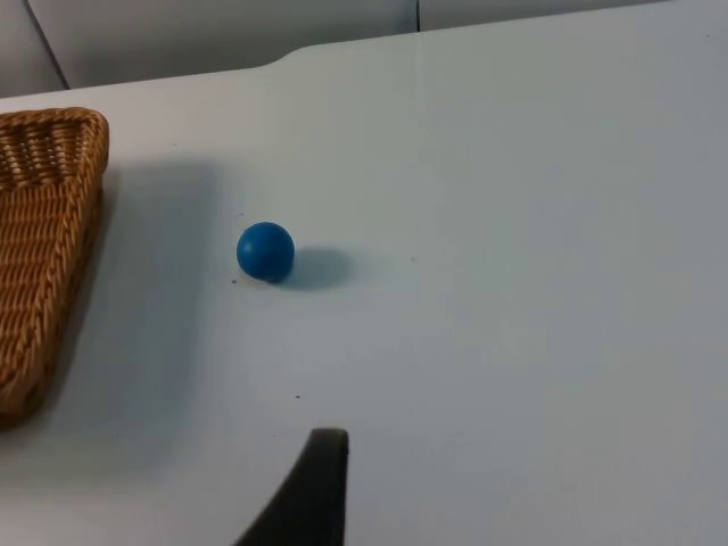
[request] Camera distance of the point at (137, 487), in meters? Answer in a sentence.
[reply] From the lens, the point at (137, 487) is about 0.392 meters away.
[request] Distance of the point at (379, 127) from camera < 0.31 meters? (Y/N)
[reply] N
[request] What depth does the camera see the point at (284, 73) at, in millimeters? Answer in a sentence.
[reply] The z-distance from the camera to the point at (284, 73) is 674 millimeters.
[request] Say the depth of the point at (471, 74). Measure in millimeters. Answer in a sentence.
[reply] The z-distance from the camera to the point at (471, 74) is 641 millimeters.
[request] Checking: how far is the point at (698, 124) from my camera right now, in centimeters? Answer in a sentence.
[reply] The distance between the lens and the point at (698, 124) is 56.2 centimeters.
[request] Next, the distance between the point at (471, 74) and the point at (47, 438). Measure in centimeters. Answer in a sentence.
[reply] The Euclidean distance from the point at (471, 74) to the point at (47, 438) measures 46.5 centimeters.
